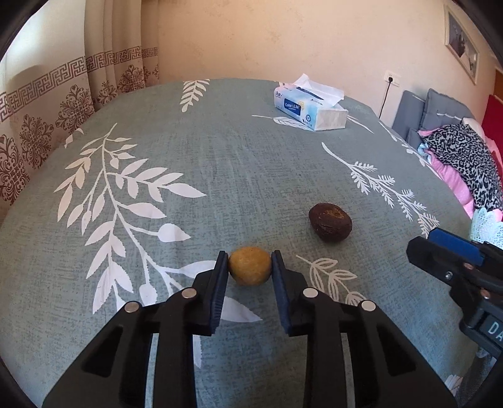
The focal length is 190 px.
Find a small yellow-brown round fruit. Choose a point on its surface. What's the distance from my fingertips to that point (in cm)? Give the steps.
Where the fingertips would meet: pixel (249, 257), depth ~ 13.1 cm
Small yellow-brown round fruit: pixel (248, 262), depth ~ 11.1 cm
Forward = object depth - fingertip depth = 11.1 - 13.1 = -2.0 cm
Right of the fingertips ~ 0.0 cm
Down from the fingertips ~ -0.2 cm
Total distance = sqrt(forward**2 + right**2 + down**2) = sqrt((-2.0)**2 + 0.0**2 + (-0.2)**2) = 2.0 cm
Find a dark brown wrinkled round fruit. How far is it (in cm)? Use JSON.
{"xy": [330, 222], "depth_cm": 14.7}
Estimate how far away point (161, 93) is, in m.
0.364
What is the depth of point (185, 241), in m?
0.149
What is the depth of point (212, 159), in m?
0.223
